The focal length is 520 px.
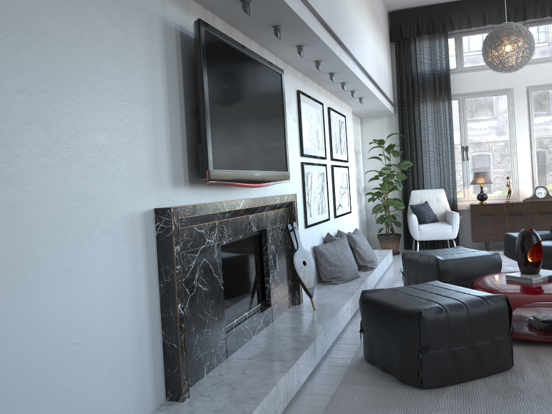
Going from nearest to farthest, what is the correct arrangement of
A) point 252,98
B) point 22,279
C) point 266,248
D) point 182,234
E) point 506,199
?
1. point 22,279
2. point 182,234
3. point 252,98
4. point 266,248
5. point 506,199

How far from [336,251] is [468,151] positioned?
350 cm

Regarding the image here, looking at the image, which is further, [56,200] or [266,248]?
[266,248]

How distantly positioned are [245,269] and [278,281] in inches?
17.3

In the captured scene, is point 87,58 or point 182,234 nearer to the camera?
point 87,58

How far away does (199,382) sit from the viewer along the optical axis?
225cm

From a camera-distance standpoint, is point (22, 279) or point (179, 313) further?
point (179, 313)

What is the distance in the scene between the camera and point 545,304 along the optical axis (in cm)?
359

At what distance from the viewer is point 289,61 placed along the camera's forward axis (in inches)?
148

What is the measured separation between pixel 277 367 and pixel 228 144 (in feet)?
3.47

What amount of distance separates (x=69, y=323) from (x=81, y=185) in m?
0.43

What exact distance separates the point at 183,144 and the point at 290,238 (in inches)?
55.0

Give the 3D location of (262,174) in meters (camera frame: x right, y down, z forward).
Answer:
(-0.08, -0.18, 2.86)

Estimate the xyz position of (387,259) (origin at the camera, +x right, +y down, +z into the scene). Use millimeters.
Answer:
(1216, 576, 5662)

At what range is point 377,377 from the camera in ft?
8.48

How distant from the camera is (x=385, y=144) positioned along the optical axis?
7.26 m

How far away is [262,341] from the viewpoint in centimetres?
278

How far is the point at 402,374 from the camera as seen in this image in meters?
2.46

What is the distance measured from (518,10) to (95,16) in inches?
247

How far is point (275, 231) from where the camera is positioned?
130 inches

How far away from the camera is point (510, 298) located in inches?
115

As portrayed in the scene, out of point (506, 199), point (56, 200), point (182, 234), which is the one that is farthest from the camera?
point (506, 199)

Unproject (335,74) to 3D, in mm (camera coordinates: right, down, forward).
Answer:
(499, -1113, 4311)
